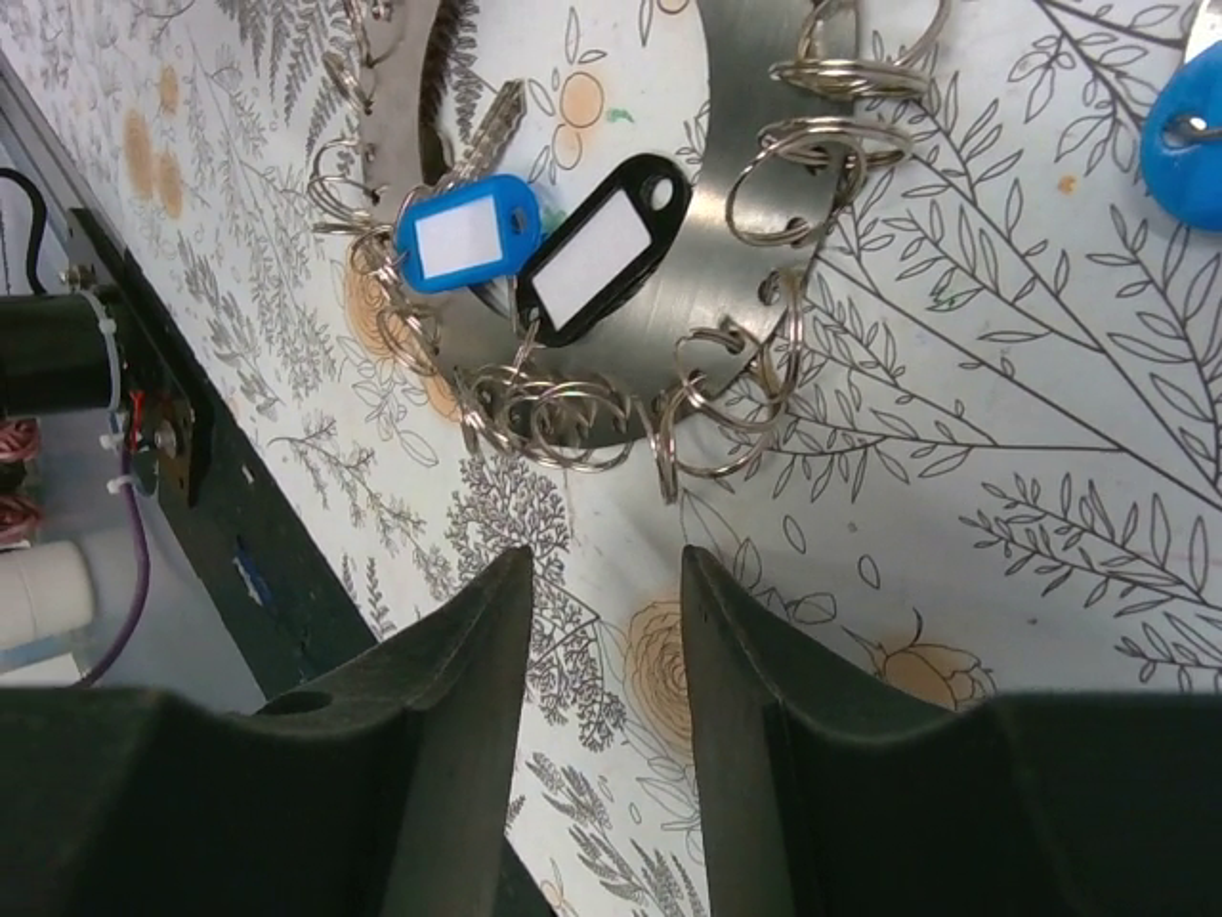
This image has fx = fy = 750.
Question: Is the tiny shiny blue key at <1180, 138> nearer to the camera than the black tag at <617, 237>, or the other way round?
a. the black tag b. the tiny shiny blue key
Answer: b.

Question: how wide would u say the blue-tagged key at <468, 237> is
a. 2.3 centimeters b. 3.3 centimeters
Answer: a.

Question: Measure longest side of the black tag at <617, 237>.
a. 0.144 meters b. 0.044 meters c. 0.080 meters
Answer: b.

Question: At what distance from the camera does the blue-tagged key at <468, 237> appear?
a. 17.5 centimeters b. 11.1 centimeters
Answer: a.

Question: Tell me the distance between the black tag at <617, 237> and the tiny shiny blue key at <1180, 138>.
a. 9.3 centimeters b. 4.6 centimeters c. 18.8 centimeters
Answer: a.

